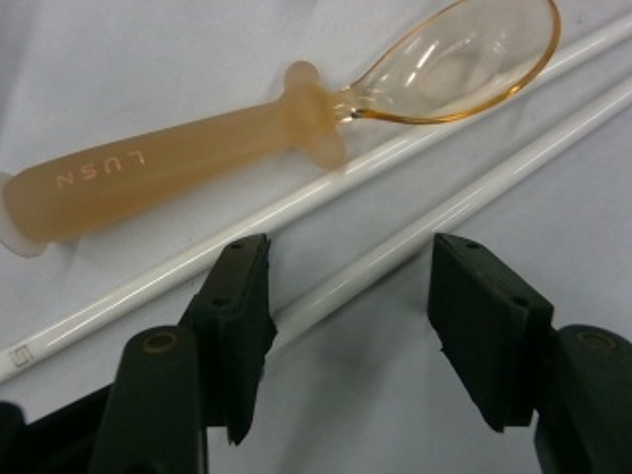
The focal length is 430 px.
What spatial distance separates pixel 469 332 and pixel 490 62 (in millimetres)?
69

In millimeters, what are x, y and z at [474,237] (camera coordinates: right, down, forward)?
(40, 0, 109)

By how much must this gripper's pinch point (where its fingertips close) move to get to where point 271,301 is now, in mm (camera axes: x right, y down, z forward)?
(-21, 9, -3)

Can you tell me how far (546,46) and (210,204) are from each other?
0.093 metres

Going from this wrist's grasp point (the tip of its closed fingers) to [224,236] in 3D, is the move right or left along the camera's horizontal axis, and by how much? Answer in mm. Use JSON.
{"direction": "left", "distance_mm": 33}

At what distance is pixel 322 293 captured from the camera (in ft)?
0.359

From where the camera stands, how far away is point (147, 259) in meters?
0.109

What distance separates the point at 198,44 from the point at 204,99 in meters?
0.014

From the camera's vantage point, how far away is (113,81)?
0.107 meters

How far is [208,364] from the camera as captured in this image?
68mm

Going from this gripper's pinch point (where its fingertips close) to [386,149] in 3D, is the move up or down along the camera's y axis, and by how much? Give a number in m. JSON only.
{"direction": "up", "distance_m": 0.030}

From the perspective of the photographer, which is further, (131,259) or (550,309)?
(131,259)

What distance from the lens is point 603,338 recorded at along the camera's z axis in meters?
0.063

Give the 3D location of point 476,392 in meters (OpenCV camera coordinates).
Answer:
(0.029, 0.028, 0.076)

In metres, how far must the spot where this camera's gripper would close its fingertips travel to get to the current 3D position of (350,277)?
0.005

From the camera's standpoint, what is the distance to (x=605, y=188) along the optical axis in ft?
0.354

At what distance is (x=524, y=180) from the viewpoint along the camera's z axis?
0.108 m

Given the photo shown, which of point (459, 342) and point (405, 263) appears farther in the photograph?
point (405, 263)

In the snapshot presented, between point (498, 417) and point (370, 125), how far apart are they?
70mm

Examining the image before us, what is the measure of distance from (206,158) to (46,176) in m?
0.034

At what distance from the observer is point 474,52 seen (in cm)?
10.6

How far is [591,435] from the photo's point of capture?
5.1 centimetres

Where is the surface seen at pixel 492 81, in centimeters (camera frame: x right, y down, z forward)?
(4.4, -3.9, 10.7)

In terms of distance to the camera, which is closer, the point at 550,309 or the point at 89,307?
the point at 550,309

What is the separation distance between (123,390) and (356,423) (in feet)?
0.234
